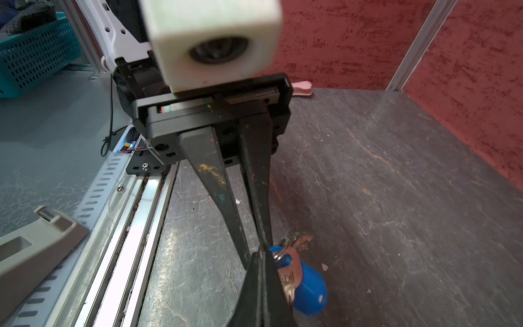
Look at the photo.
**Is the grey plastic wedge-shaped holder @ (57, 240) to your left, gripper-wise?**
Yes

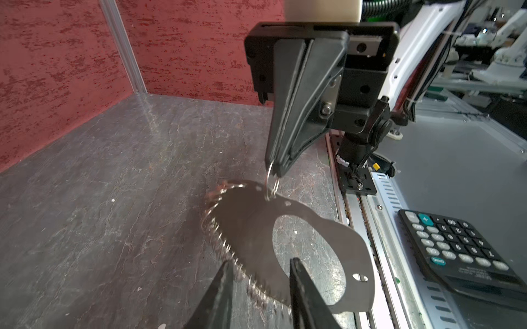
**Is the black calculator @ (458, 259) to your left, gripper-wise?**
No

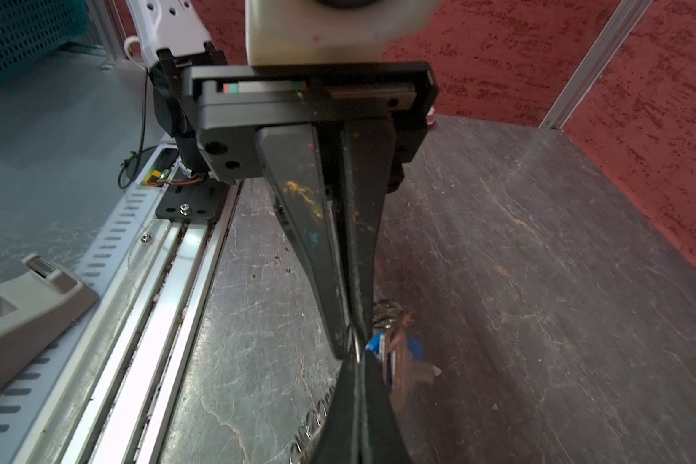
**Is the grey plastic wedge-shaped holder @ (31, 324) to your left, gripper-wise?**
Yes

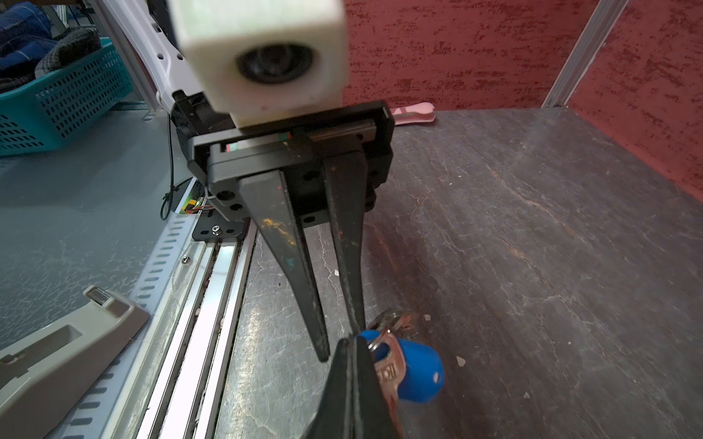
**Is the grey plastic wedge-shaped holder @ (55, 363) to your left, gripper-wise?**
Yes

